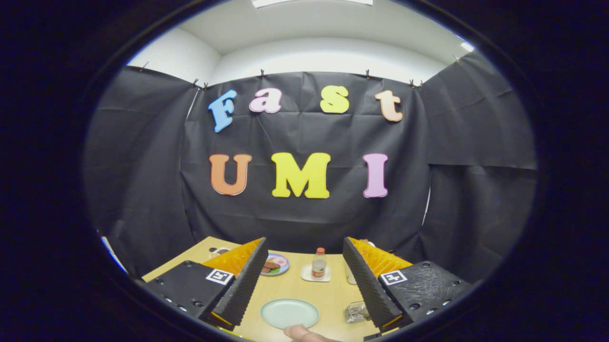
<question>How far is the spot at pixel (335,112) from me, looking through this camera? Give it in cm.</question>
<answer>94.0 cm.</answer>
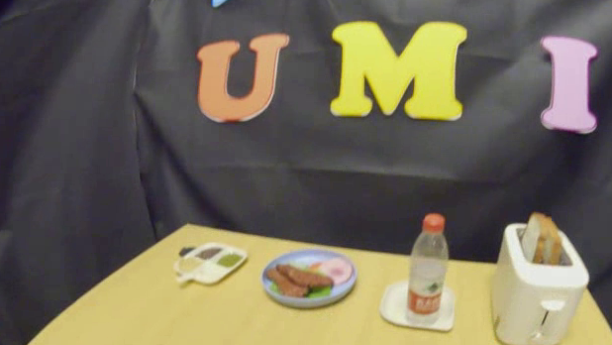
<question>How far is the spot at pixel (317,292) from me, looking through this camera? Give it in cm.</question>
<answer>58.8 cm.</answer>
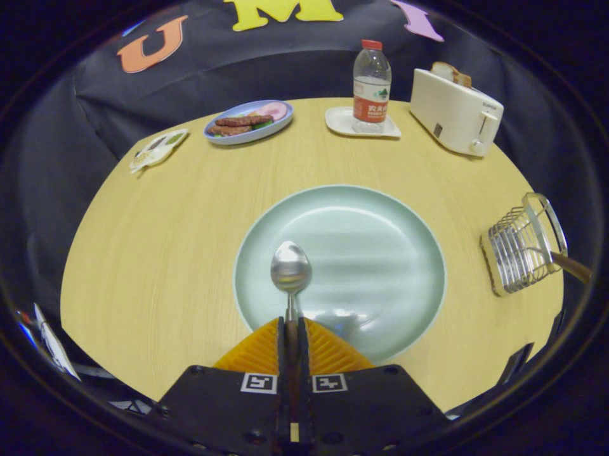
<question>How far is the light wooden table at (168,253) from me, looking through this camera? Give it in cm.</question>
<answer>23.3 cm.</answer>
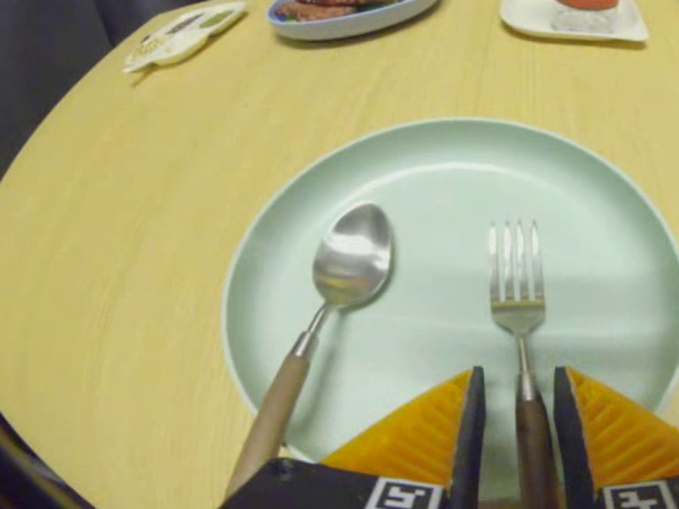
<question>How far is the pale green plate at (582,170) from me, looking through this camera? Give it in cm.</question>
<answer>18.0 cm.</answer>
